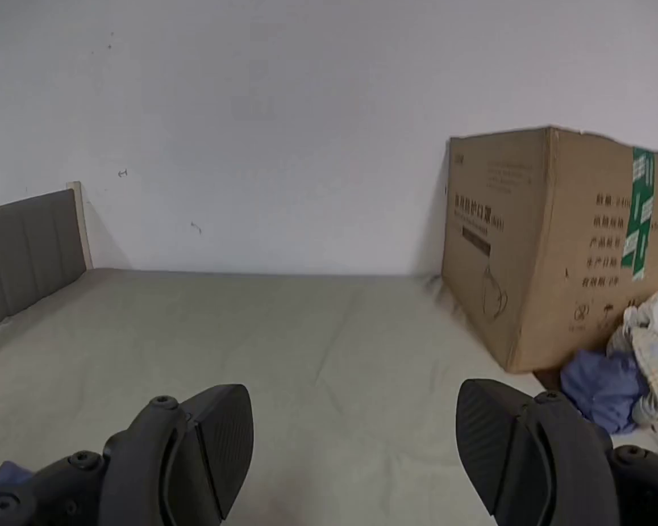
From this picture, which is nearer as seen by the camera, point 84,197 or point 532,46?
point 532,46

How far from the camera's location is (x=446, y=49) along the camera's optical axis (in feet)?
2.98

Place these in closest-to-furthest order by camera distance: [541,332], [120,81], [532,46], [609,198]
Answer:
1. [609,198]
2. [541,332]
3. [532,46]
4. [120,81]

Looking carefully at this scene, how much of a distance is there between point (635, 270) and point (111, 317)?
1.36 metres

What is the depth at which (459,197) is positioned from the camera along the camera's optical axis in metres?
0.94

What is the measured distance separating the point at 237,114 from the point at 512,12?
43.25 inches

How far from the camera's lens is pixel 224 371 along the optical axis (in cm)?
63.0

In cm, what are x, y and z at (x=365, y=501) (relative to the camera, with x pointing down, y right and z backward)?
(32.1, 4.1, -35.8)

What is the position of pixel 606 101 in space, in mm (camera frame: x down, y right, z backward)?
(-659, 1142, -885)

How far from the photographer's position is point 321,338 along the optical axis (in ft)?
2.51

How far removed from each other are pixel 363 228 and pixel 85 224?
48.29 inches

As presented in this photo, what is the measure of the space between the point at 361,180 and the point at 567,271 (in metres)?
0.74

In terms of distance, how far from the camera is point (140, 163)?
1.10 meters

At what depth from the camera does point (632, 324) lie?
0.46 meters

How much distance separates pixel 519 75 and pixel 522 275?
85.1 centimetres

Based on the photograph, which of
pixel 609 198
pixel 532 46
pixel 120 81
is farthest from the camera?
pixel 120 81

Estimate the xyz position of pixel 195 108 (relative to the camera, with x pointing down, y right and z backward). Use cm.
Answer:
(-54.9, -49.7, -103.1)

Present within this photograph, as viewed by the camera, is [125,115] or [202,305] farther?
[125,115]

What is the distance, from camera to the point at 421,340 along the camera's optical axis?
0.74 m

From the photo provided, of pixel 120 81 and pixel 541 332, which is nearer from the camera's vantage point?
pixel 541 332

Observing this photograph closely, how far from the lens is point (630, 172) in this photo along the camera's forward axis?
1.406ft

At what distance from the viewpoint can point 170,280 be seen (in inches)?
43.35

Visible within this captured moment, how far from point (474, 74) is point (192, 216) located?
3.813ft
